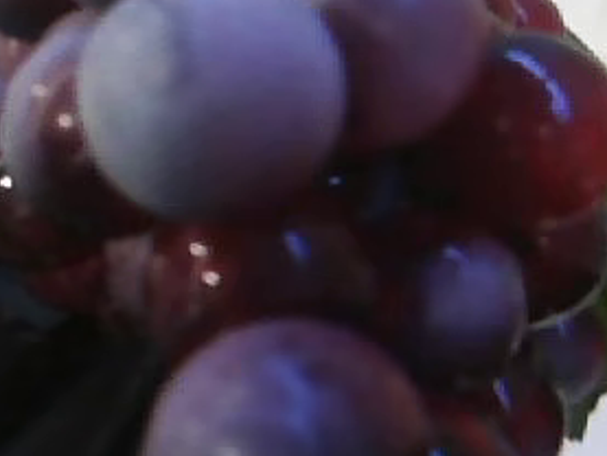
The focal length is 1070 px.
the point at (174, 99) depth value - 0.081 m
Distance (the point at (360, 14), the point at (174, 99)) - 0.017 m
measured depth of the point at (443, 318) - 0.093 m
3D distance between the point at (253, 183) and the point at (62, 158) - 0.023 m
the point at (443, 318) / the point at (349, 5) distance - 0.028 m
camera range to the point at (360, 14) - 0.087 m
